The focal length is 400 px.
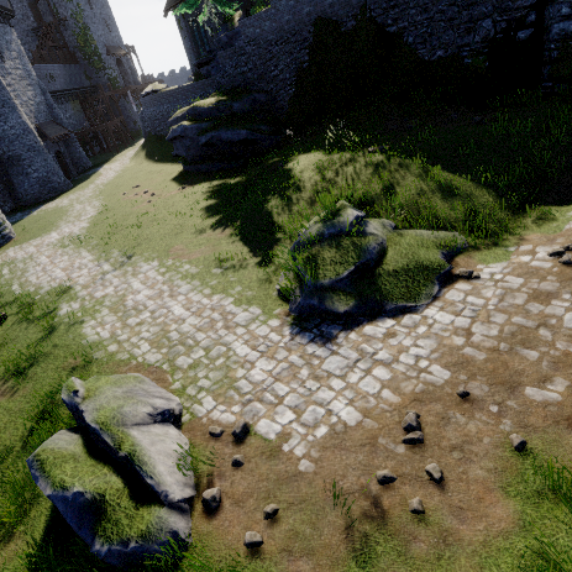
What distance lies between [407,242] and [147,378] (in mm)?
6375

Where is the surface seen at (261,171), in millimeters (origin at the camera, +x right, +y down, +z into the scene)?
(-1161, -5248, 17671)

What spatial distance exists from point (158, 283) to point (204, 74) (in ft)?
71.4

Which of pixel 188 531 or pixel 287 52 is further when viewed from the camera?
pixel 287 52

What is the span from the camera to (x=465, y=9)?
14259mm

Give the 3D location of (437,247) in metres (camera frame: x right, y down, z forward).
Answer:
(3.46, -0.90, 9.25)

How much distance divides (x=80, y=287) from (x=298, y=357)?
9.08 metres

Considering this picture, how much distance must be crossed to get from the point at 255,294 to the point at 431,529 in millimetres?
6304

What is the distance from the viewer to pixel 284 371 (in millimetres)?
7325

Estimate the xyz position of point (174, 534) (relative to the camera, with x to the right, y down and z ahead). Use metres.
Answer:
(-1.39, 3.05, 4.95)

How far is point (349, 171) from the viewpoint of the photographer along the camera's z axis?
13.9 metres

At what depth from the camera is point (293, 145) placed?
19903 millimetres

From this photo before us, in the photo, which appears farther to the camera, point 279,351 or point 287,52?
point 287,52

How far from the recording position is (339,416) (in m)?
6.20

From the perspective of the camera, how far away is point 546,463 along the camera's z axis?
499 cm

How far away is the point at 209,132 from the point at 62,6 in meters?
42.0

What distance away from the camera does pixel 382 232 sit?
31.9ft

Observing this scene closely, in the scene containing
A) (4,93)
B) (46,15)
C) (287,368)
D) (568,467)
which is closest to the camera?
(568,467)

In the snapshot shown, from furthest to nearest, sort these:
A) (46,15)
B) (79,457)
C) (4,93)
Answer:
(46,15) > (4,93) > (79,457)

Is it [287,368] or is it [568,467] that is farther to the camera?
[287,368]

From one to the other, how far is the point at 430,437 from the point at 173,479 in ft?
11.7

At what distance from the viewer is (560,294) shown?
7156 millimetres

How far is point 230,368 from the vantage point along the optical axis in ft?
25.3
